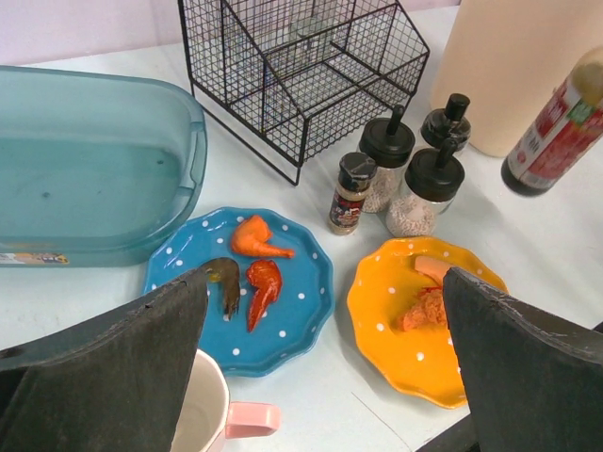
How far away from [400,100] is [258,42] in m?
0.277

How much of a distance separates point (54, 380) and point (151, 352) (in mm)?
36

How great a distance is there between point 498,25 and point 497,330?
537 mm

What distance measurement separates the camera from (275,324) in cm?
42.1

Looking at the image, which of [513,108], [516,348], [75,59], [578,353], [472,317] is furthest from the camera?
[75,59]

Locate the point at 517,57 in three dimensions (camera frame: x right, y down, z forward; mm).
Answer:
(280, -218, 503)

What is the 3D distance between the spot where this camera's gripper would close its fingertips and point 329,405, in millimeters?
284

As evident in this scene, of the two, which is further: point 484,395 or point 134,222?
point 134,222

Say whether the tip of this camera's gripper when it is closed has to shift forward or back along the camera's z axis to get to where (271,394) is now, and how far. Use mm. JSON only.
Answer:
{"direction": "forward", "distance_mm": 240}

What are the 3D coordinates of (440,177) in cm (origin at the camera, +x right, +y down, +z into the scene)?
(15.1, -5.2, 42.9)

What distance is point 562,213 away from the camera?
567 mm

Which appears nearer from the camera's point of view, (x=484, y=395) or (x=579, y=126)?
(x=484, y=395)

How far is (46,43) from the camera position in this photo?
2.070 feet

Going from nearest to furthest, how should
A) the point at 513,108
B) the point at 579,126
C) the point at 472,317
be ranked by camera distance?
1. the point at 472,317
2. the point at 579,126
3. the point at 513,108

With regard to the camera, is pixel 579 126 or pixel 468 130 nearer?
pixel 579 126

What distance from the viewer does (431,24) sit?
0.850 meters

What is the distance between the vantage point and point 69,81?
507 mm

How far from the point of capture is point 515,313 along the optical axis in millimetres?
93

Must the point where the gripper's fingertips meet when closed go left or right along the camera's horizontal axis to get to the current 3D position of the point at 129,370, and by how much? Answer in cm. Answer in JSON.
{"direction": "left", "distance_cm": 4.7}

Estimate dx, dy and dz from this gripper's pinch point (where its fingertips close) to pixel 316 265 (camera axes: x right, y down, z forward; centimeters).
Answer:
(0.9, 2.5, 31.3)

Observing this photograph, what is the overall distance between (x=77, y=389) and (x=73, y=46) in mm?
725

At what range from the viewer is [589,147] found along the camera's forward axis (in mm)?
399

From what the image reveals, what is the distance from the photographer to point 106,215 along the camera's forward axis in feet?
1.610

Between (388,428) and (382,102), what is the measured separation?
0.493m

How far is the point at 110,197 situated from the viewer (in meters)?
0.507

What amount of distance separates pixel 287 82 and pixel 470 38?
28.8cm

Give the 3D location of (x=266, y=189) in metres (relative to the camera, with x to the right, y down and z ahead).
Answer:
(-0.045, -0.047, 0.537)
